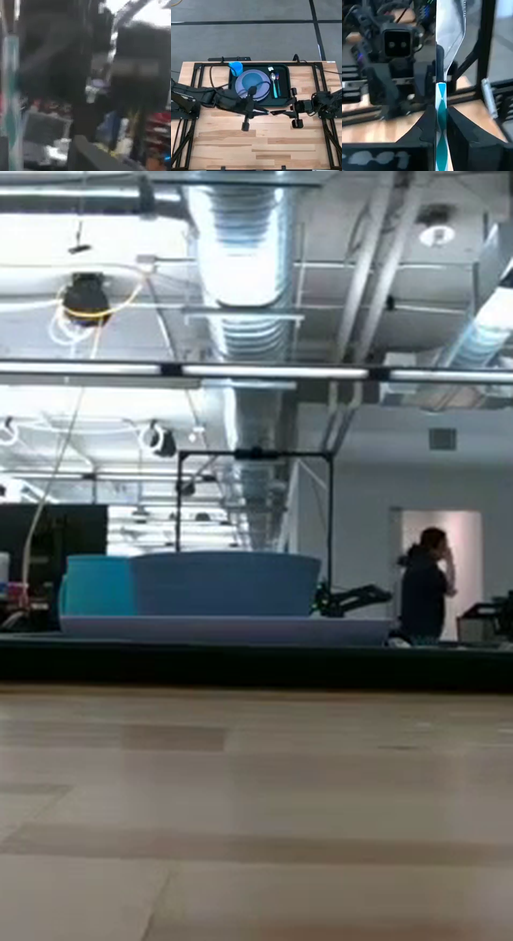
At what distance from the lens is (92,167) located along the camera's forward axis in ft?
0.272

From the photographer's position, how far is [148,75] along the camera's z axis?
9.40 inches

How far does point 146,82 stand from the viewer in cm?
23.9

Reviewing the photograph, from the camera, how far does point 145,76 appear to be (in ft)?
0.786

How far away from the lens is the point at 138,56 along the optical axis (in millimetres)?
240

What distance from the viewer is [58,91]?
0.699 ft

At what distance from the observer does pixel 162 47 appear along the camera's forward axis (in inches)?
9.21
